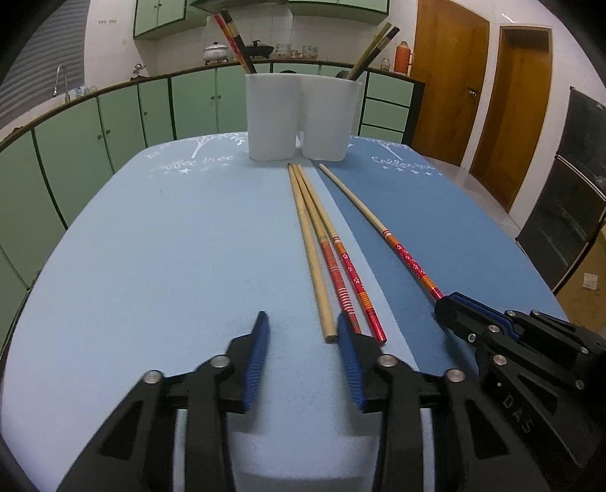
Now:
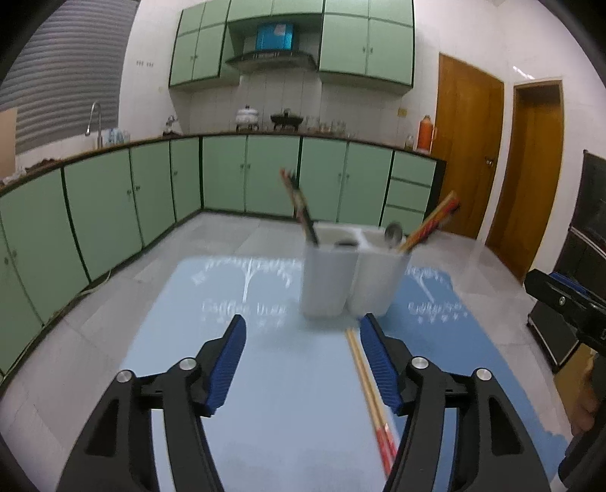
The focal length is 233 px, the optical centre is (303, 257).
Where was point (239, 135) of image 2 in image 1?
[208, 69]
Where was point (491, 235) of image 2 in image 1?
[475, 163]
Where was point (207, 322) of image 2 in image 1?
[154, 177]
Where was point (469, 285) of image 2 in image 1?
hidden
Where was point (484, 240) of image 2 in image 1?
[468, 168]
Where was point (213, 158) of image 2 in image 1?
[182, 95]
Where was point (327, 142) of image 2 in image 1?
[298, 65]
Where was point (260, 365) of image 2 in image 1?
[196, 193]
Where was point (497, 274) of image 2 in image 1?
[482, 199]
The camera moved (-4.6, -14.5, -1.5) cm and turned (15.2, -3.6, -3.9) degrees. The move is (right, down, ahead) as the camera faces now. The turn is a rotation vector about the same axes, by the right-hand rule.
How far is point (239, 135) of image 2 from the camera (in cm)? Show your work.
In image 1: (208, 69)
Lens distortion: too large to triangulate
Estimated depth ≈ 173.1 cm
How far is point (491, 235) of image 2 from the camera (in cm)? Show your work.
In image 1: (475, 163)
Lens distortion: too large to triangulate
Estimated depth ≈ 206.0 cm
